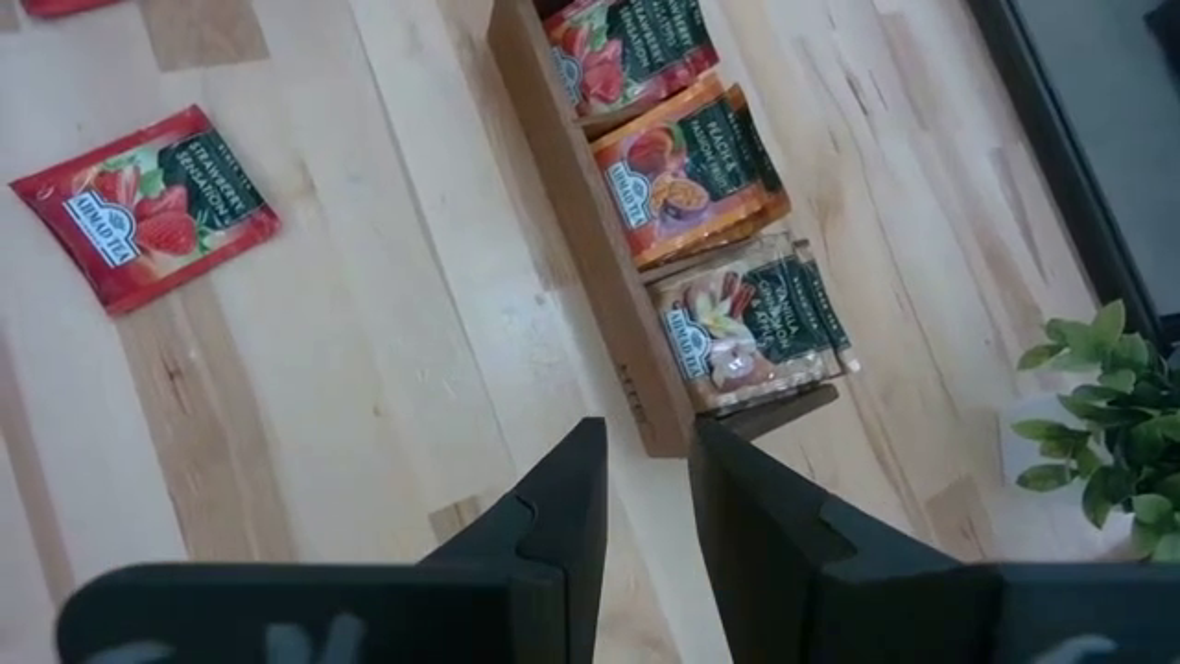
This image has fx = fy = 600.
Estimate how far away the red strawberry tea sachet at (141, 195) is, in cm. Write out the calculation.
Real span ≈ 6.5 cm
Opposite edges: (114, 142), (184, 280)
Span in the image = √((184 − 114)² + (280 − 142)²) = 155 px
Distance from the camera = focal length × real span / span in the image = 600 × 6.5 / 155 = 25.2 cm
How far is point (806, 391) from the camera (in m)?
0.270
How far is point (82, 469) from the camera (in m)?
0.228
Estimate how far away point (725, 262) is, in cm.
27.0
